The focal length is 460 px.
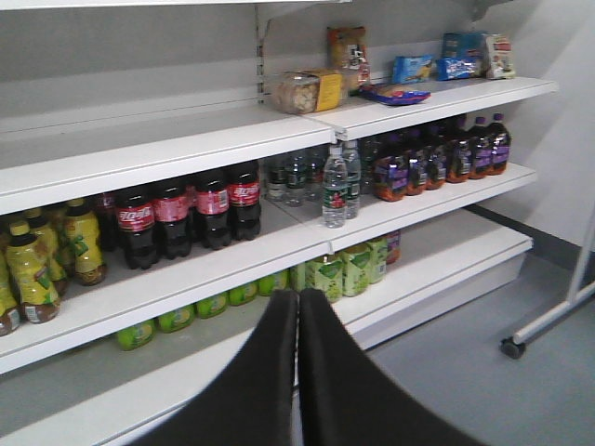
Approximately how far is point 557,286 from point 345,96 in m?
1.103

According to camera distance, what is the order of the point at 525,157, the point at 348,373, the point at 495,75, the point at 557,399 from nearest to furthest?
the point at 348,373 → the point at 557,399 → the point at 495,75 → the point at 525,157

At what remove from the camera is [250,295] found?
1328mm

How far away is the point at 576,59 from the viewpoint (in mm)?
1554

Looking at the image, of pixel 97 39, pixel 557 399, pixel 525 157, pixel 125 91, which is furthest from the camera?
pixel 525 157

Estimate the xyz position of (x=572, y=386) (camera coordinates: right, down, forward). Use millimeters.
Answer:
(756, 488, 1266)

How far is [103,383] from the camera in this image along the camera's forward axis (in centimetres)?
107.7

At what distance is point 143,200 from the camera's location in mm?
1006

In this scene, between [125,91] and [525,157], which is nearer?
[125,91]

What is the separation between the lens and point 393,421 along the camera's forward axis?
2.50 inches

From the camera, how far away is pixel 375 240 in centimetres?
134.9

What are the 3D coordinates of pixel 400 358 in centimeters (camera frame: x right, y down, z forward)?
(30.8, 44.5, 136.9)

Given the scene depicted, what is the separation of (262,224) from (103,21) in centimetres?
61.0

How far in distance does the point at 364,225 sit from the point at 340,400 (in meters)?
1.192

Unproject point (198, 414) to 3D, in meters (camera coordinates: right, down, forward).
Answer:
(-0.014, 0.029, 0.065)

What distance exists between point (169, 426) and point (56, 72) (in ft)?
3.664

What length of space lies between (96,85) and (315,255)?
2.145 feet

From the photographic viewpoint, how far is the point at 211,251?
44.48 inches

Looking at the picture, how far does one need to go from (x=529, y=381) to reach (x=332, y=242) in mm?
687

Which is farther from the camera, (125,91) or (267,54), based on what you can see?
(267,54)

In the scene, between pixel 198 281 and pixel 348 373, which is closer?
pixel 348 373

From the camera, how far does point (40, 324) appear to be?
0.889 meters

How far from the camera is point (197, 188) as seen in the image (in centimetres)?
107.1
